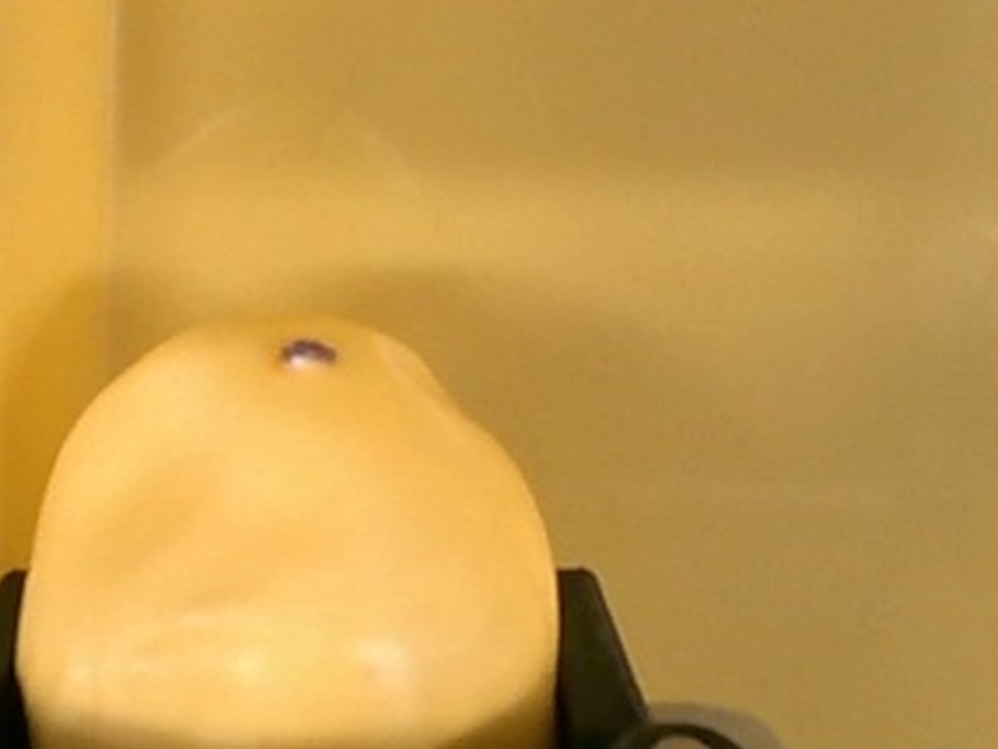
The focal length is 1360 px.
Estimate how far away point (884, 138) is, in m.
0.184
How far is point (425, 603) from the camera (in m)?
0.127
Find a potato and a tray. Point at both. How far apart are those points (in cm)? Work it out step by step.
Potato: at (285, 680), depth ≈ 12.2 cm
Tray: at (835, 134), depth ≈ 18.3 cm
Difference across the image ≈ 8.6 cm
Depth difference = 18.3 - 12.2 = 6.1 cm
Total distance = √(difference across the image² + depth difference²) = √(8.6² + 6.1²) = 10.5 cm
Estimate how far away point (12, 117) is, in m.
0.152
